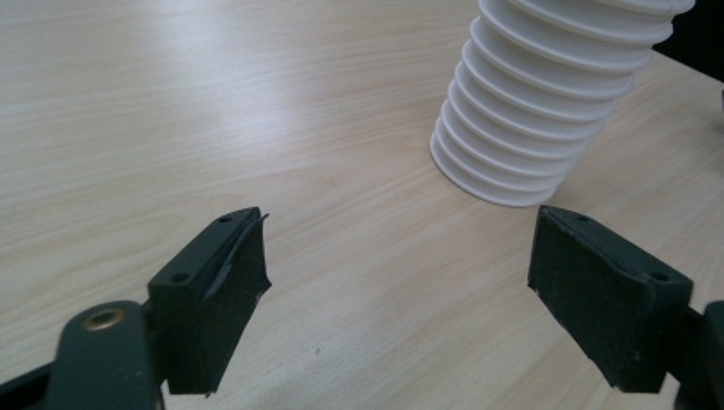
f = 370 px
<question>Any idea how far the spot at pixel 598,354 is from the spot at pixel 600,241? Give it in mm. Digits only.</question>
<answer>24</answer>
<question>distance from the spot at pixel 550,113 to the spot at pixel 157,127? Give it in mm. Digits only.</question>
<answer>220</answer>
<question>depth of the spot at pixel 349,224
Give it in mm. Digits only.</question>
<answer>196</answer>
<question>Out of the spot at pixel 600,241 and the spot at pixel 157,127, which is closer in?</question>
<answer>spot at pixel 600,241</answer>
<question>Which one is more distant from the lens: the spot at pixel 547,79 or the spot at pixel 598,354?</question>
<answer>spot at pixel 547,79</answer>
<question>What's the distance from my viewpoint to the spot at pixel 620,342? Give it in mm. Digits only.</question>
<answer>71</answer>
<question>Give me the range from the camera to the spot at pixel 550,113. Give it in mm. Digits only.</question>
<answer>179</answer>
